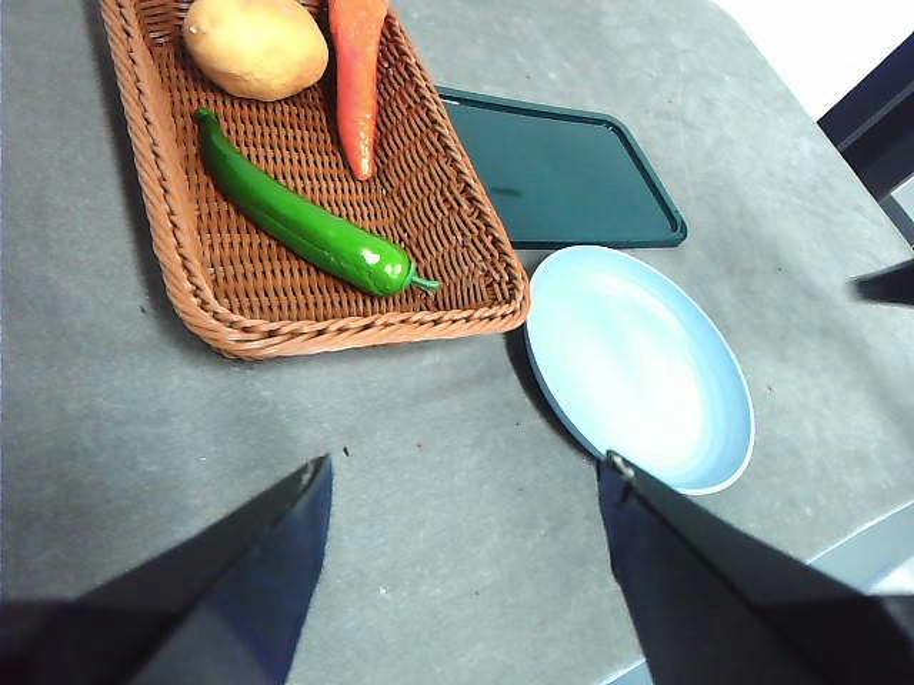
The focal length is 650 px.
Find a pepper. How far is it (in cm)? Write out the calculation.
Pixel: (303, 223)
Endpoints: (200, 144), (403, 290)
Apparent span = √((403 - 200)² + (290 - 144)²) = 250 px
True span ≈ 13.8 cm
Distance from the camera = focal length · true span / apparent span = 650 · 13.8 / 250 = 35.9 cm
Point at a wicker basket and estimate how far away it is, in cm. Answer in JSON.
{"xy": [471, 273], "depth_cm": 39.0}
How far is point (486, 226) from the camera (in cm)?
39.1
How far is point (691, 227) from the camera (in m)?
0.64
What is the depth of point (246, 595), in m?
0.09
